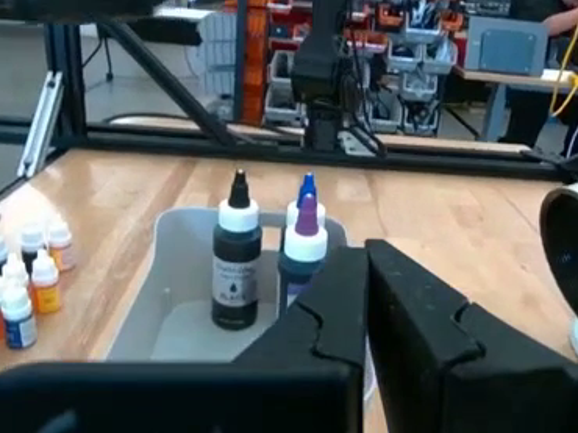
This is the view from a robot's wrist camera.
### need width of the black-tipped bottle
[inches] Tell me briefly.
1.2 inches or so.

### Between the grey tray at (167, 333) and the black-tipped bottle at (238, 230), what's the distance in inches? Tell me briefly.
Just about 3.7 inches.

